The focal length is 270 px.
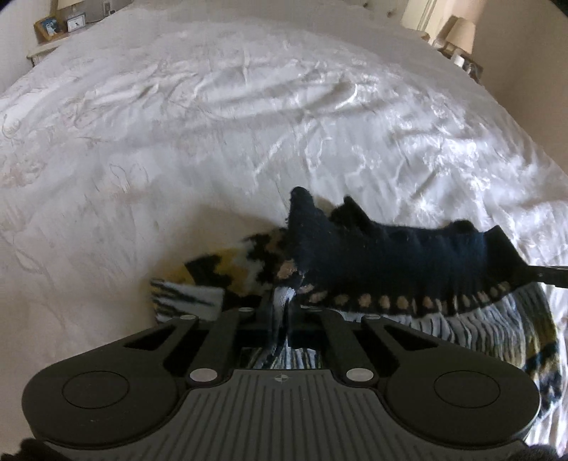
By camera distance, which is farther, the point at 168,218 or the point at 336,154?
the point at 336,154

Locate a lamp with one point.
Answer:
(461, 30)

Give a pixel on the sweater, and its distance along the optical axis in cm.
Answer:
(390, 255), 19.7 cm

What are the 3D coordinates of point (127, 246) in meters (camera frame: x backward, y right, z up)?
(-0.177, -0.117, -0.008)

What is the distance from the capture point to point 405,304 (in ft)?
0.564

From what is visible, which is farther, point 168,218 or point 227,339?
point 168,218

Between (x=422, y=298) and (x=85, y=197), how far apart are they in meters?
0.298

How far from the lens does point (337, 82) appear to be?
42.1 cm

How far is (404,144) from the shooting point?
337mm

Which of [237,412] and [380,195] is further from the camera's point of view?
[380,195]

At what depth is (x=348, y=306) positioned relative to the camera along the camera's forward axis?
16.5 cm

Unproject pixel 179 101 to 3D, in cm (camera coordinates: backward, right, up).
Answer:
(-29.2, -13.1, 17.4)

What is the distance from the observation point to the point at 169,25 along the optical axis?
52.8 centimetres

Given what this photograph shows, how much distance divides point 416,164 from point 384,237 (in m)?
0.180

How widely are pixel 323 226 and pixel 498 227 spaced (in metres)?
0.242

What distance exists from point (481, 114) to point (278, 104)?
75.3cm

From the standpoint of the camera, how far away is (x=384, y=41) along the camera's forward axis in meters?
0.753

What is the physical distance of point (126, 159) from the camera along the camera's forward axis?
22.1cm

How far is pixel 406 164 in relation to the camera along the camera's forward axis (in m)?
0.313
